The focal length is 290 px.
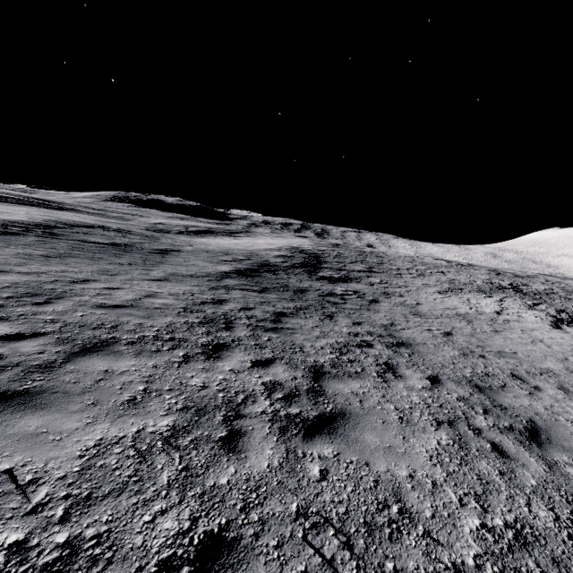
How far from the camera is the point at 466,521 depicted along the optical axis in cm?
301

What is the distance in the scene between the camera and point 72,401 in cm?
352

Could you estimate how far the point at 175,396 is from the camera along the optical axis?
13.3 feet

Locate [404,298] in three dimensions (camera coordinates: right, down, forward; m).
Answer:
(7.16, 0.73, 17.42)

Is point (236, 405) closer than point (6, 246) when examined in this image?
Yes

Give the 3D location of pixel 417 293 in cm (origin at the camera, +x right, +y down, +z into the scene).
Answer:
(908, 46, 1983)

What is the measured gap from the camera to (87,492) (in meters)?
2.46

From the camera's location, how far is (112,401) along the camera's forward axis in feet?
12.0

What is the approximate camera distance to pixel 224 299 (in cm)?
1027

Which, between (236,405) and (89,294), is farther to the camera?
(89,294)

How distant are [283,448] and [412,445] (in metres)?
1.96

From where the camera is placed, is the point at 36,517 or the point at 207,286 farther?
the point at 207,286

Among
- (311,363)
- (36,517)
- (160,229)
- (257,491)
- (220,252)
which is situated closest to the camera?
(36,517)

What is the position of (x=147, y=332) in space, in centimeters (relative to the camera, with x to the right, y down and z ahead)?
(-293, 97, 602)

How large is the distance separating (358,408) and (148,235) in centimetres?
2445

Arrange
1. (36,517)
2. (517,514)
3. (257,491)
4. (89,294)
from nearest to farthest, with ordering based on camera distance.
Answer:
(36,517)
(257,491)
(517,514)
(89,294)

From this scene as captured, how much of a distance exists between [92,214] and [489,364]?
44.4 m

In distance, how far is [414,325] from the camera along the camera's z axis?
12039 mm

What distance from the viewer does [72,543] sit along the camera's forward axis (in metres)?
2.09

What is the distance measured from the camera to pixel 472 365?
840 cm

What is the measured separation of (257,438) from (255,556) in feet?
4.39

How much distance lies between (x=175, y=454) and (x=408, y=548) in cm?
240

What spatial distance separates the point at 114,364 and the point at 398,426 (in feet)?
15.1
